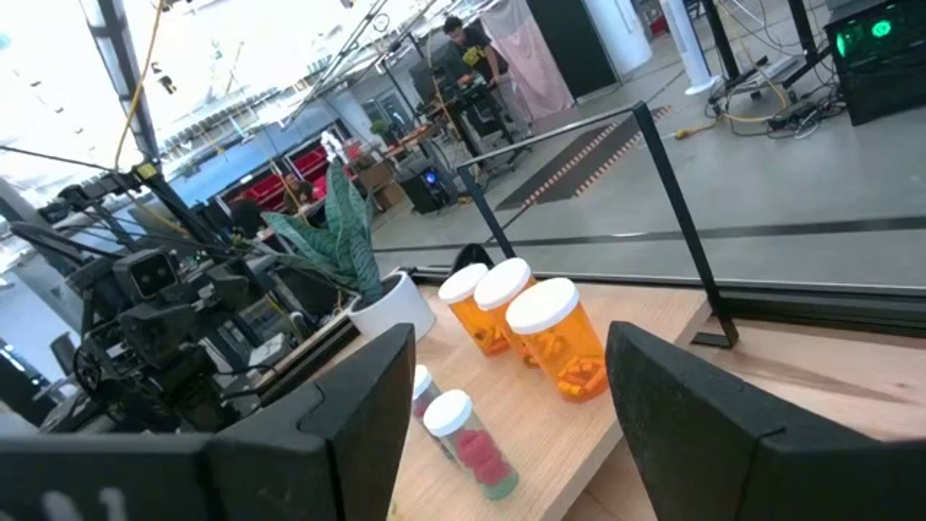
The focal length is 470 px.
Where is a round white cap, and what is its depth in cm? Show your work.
Position in the image: (449, 411)
Opposite edges: (429, 431), (466, 394)
Span in pixels = sqrt((466 - 429)^2 + (431 - 394)^2) = 52 px
Physical span: about 2.7 cm
Distance from the camera = focal length * physical span / span in pixels = 470 * 2.7 / 52 = 24.4 cm
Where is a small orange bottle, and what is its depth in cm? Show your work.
Position in the image: (547, 319)
Opposite edges: (532, 286), (589, 399)
Span in pixels = sqrt((589 - 532)^2 + (399 - 286)^2) = 127 px
Physical span: about 7.9 cm
Distance from the camera = focal length * physical span / span in pixels = 470 * 7.9 / 127 = 29.2 cm
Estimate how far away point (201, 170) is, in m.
4.104
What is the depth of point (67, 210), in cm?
112.7
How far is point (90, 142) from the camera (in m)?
4.061
